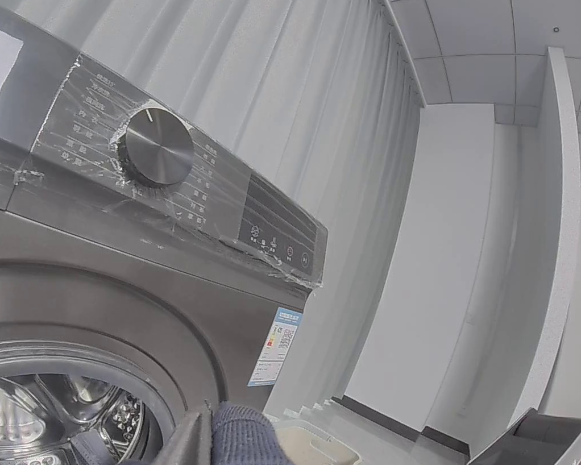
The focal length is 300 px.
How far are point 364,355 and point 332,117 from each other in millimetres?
1845

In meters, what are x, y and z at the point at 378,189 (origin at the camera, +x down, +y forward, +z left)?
(-0.293, 2.029, -0.603)

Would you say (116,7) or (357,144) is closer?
(116,7)

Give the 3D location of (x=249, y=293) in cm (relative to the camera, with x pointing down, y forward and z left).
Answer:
(6.6, 31.1, 4.3)

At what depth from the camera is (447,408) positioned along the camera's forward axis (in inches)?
80.33

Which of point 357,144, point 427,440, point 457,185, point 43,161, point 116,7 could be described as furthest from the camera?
point 457,185

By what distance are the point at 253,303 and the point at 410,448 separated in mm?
2248

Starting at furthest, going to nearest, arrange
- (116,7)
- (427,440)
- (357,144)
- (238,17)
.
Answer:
1. (427,440)
2. (357,144)
3. (238,17)
4. (116,7)

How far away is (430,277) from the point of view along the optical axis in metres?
2.34

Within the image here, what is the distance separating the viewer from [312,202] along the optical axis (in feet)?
4.45

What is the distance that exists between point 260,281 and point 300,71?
3.714ft

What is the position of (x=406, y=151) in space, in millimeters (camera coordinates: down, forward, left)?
(-681, 2491, -997)

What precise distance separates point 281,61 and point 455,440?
2.76 m

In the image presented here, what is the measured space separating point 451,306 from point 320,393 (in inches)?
46.96

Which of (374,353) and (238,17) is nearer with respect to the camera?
(238,17)

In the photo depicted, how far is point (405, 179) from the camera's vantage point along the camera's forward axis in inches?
100.02

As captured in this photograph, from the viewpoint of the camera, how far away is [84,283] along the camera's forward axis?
17.8cm

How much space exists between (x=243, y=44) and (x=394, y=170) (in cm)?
164.0

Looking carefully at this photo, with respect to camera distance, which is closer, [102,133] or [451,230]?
[102,133]

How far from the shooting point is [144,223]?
0.20m

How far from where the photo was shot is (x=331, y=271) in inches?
65.06

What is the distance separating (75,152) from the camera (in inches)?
5.89

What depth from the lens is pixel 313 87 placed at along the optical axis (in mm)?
1269
